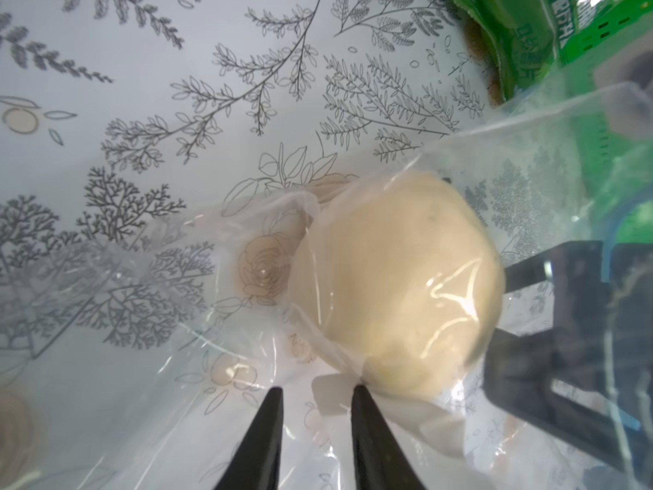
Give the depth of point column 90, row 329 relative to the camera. Roughly 3.5 inches.
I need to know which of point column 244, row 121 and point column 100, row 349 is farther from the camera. Point column 244, row 121.
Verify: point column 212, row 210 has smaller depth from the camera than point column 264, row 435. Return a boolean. False
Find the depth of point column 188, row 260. Roughly 4.1 inches.
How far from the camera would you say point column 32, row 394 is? Roughly 3.2 inches.
